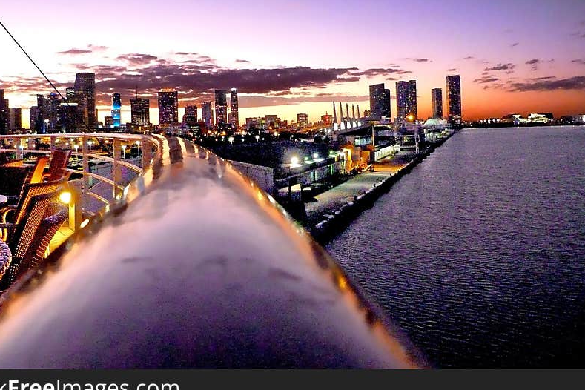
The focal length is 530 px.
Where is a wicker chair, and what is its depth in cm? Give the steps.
Location: (33, 236)
Opposite edges: (5, 288), (53, 199)
Apparent span = √((53 - 5)² + (288 - 199)²) = 101 px
Physical span ≈ 60.0 cm
Distance from the camera = focal length · physical span / apparent span = 530 · 60.0 / 101 = 314.9 cm
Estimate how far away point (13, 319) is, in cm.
233.2
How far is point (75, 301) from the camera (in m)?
2.35
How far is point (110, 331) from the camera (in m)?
2.32
